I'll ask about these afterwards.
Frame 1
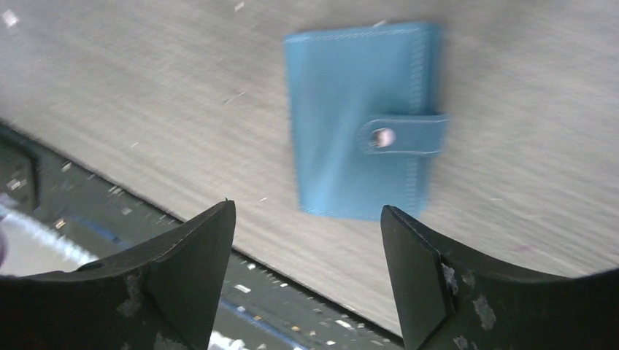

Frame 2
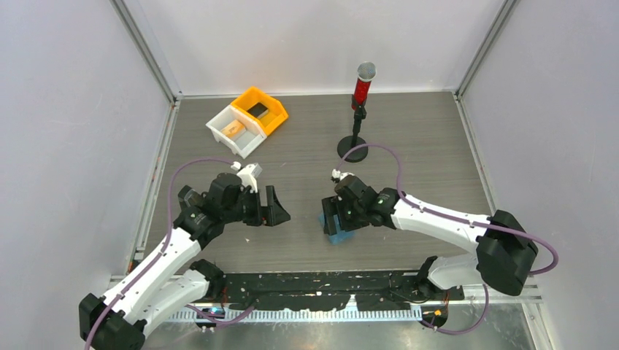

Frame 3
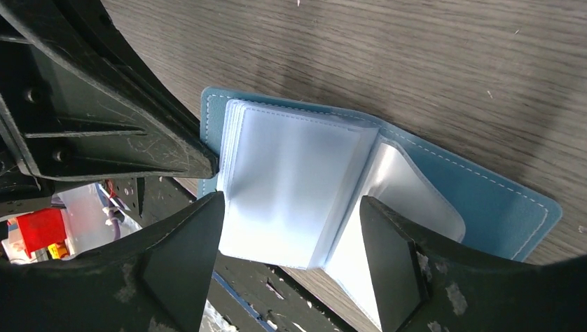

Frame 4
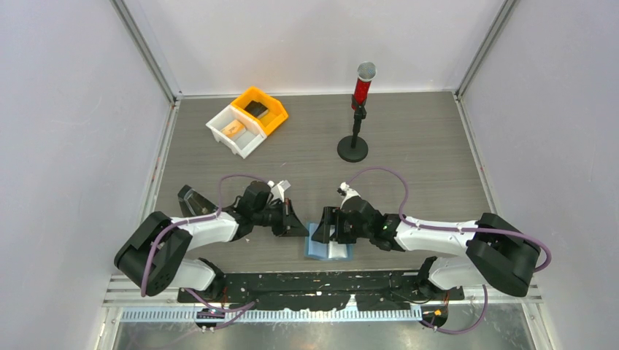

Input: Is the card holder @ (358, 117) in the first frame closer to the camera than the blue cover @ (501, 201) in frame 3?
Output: No
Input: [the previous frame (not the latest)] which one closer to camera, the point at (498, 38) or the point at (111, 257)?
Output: The point at (111, 257)
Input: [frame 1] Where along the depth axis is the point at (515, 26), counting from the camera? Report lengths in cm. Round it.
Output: 14 centimetres
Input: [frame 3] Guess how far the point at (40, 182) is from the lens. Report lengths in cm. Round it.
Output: 32 centimetres
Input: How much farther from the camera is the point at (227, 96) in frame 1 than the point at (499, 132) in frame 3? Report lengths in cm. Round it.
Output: 9 centimetres
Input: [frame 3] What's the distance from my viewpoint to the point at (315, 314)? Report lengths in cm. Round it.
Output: 21 centimetres
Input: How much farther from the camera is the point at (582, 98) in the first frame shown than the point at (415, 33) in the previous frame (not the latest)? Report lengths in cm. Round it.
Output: 2 centimetres
